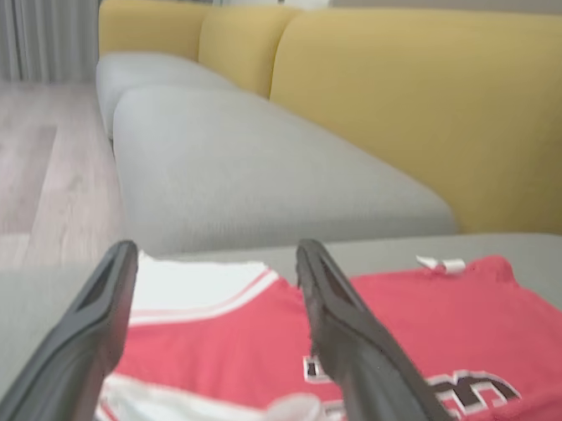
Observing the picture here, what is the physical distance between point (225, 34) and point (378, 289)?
6.589 feet

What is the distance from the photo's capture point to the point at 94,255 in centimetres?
102.0

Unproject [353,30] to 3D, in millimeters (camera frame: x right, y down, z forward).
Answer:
(198, -500, 1183)

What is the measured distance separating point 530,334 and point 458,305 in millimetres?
60

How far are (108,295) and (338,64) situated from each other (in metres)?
1.25

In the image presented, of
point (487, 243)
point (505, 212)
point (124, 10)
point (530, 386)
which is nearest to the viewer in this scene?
point (530, 386)

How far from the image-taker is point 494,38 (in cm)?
81.8

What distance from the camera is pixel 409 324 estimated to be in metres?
0.37

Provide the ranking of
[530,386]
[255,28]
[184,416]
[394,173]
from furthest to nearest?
[255,28] → [394,173] → [530,386] → [184,416]

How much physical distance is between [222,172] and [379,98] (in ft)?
1.75

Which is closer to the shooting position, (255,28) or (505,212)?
(505,212)

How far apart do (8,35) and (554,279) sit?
365.4 centimetres

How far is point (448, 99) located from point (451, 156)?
11.8 centimetres

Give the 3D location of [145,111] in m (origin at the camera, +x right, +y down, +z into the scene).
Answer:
(-0.386, -0.284, 1.129)

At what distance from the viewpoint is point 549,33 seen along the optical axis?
0.74 meters

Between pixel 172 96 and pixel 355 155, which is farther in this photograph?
pixel 172 96

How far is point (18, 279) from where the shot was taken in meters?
0.35

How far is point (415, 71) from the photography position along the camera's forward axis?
3.170 feet

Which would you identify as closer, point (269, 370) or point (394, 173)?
point (269, 370)

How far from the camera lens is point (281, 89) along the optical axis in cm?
156.6

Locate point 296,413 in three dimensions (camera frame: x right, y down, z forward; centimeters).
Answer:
(0.9, 12.4, 24.8)

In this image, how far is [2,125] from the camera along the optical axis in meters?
1.90

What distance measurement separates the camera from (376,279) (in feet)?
1.39
